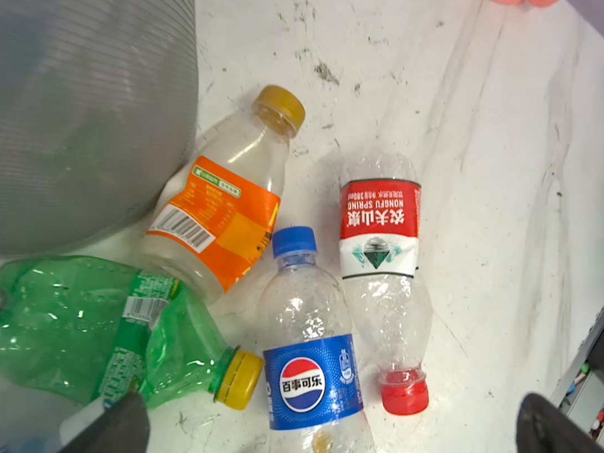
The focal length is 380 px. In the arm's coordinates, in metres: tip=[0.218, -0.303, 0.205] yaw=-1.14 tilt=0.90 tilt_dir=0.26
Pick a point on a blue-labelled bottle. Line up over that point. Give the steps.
Blue-labelled bottle: at (322, 450)
Where the gripper would land: (281, 399)
Error right in the picture ~ 0.023 m
Error up in the picture ~ -0.024 m
Picture right, in the arm's axes = (cos(yaw), sin(yaw)) = (cos(-1.14), sin(-1.14)) = (0.418, -0.909)
Picture up, in the arm's axes = (-sin(yaw), cos(yaw)) = (0.909, 0.418)
Move = error right * picture right + error up * picture up = 0.023 * (0.418, -0.909) + (-0.024) * (0.909, 0.418) = (-0.012, -0.031) m
Goal = tip + move = (0.218, -0.303) + (-0.012, -0.031) = (0.206, -0.334) m
Distance to move = sqrt((-0.012)**2 + (-0.031)**2) = 0.033 m
Lined up before the move (within 0.02 m)? 0.033 >= 0.02, so no
